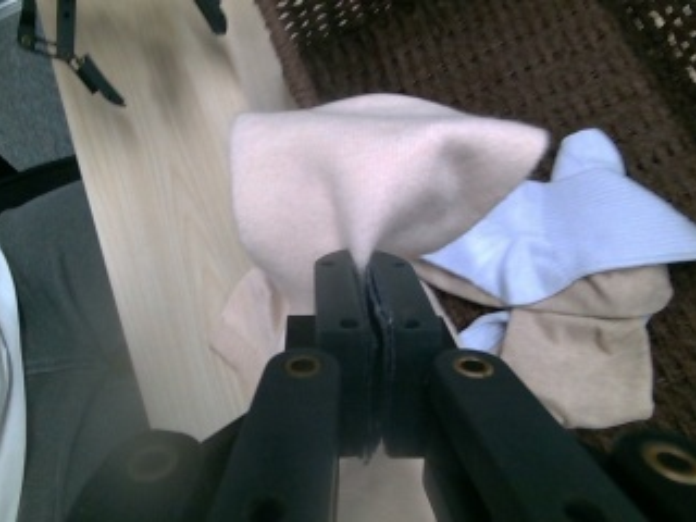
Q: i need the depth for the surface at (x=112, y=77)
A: About 38.1 cm.
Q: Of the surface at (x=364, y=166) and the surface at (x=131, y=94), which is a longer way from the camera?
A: The surface at (x=131, y=94).
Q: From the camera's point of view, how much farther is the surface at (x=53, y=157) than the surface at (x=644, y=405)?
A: About 82.6 cm.
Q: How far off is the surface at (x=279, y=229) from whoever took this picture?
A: About 14.3 cm.
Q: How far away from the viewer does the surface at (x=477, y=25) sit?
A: About 36.3 cm.
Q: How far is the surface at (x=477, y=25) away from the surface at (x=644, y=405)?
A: About 28.3 cm.
